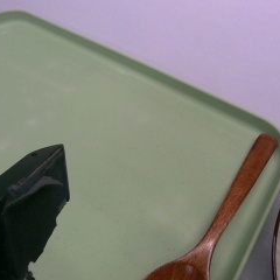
What's the as-the-crow-flies distance from pixel (49, 118) to the green tray at (90, 145) in cm?
5.2 cm

How far does pixel (243, 161) lie from the point of view of this shot in cm?
19.3 cm

Report the depth value at the green tray at (90, 145). [cm]
21.5 cm

Figure out whether pixel (21, 47) or pixel (165, 133) is nearer the camera.
Pixel (165, 133)

From where this photo was taken, how far away is pixel (238, 234) in cm?
16.2 cm

Compute the depth of pixel (94, 252) in camera coordinates. [cm]
16.6 cm

Next: pixel (259, 37) or pixel (49, 118), which is closer to the camera?
Pixel (49, 118)

